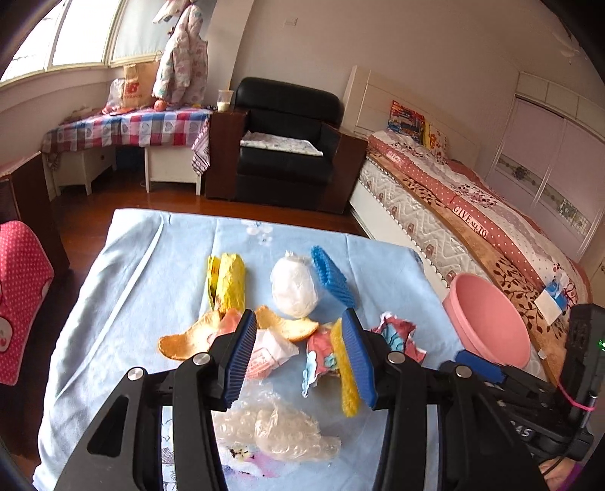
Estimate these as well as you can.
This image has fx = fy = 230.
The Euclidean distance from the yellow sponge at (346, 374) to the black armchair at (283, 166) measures 124.6 centimetres.
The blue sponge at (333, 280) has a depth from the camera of 23.6 centimetres.
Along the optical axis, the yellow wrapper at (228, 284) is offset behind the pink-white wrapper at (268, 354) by 6.7 centimetres.
